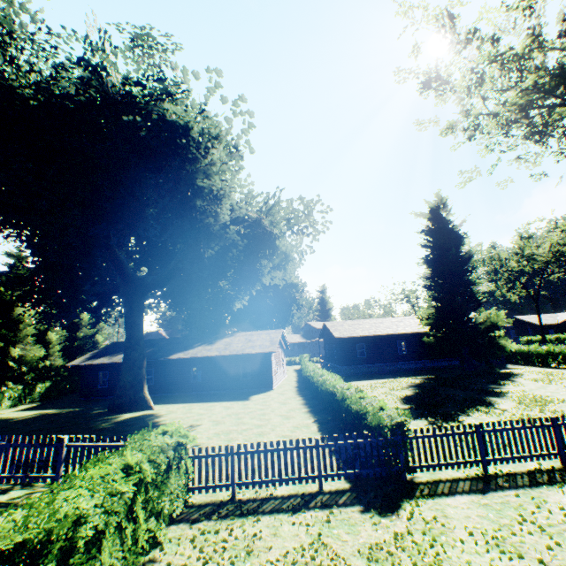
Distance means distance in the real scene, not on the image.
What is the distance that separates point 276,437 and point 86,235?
18.0 m

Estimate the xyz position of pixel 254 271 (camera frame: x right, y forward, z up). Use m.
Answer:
(-2.62, 25.81, 1.01)

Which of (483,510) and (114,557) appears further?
(483,510)

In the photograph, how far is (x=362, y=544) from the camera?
19.4ft

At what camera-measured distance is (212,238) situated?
18438 millimetres

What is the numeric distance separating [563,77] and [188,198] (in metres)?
18.2

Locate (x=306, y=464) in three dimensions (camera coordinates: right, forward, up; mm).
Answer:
(696, 8406, -5398)

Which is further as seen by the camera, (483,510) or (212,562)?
(483,510)

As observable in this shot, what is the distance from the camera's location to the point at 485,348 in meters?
30.3

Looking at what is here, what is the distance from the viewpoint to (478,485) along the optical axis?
783cm

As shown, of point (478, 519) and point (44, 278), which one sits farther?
point (44, 278)

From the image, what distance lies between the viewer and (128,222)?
1606 cm

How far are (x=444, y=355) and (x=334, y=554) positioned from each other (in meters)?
34.1

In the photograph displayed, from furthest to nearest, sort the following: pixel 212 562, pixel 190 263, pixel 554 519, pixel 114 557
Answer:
pixel 190 263
pixel 554 519
pixel 212 562
pixel 114 557

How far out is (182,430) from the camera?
26.0 feet

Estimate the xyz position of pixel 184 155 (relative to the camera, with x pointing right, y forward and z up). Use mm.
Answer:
(-5891, 16906, 7634)

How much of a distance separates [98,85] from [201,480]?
22142mm

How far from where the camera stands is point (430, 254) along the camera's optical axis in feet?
103

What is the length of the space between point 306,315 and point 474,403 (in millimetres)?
40001

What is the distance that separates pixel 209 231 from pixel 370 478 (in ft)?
50.6

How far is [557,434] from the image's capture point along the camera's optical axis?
8789 mm

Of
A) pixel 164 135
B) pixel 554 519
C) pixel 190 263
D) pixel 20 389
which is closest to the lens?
pixel 554 519

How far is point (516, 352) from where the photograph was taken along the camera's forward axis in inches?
1303
